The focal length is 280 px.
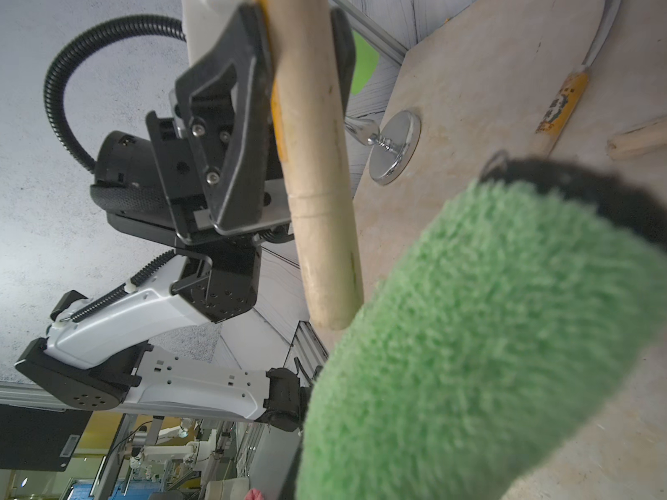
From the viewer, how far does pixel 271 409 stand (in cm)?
44.0

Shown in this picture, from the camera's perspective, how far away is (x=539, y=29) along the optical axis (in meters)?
0.374

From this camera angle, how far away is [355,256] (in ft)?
0.334

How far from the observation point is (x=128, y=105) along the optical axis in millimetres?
571

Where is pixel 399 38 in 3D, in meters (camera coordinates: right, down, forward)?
(0.158, -0.466, 0.697)

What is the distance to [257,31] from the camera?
8.3cm

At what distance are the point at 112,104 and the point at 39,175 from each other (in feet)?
0.588

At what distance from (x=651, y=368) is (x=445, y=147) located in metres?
0.361

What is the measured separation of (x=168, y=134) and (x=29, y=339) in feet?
2.374

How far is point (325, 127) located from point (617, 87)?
0.343 meters

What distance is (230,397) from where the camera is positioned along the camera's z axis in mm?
414

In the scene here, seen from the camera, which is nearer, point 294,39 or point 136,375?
point 294,39

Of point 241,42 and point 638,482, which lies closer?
point 241,42

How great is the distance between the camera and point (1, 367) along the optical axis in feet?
1.833

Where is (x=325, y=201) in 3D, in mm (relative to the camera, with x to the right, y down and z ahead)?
(-3, -15, 94)

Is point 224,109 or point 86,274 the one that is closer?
point 224,109

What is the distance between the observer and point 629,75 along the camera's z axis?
266mm
